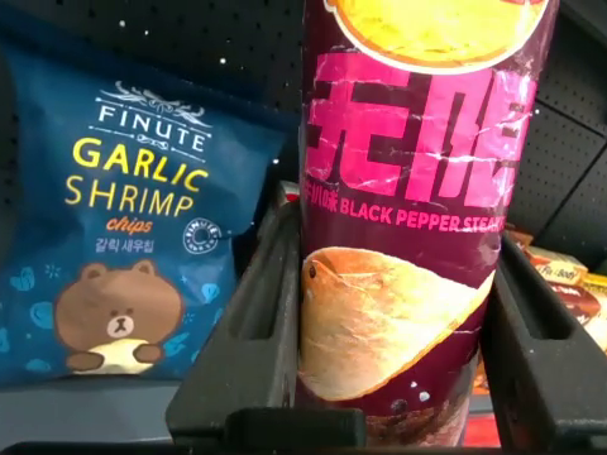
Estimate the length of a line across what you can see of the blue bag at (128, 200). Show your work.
Real size ~ 22.2 cm
Opposite edges: (109, 372), (144, 67)
Size in pixels = sqrt((144 - 109)**2 + (372 - 67)**2) = 307 px
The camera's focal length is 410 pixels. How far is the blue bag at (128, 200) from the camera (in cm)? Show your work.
Distance from the camera = focal length * real size / size in pixels = 410 * 22.2 / 307 = 29.6 cm
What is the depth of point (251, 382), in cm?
7.3
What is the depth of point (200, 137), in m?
0.298
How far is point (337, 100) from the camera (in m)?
0.081
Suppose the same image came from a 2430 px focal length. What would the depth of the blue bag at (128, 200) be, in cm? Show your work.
Distance from the camera = focal length * real size / size in pixels = 2430 * 22.2 / 307 = 175.7 cm
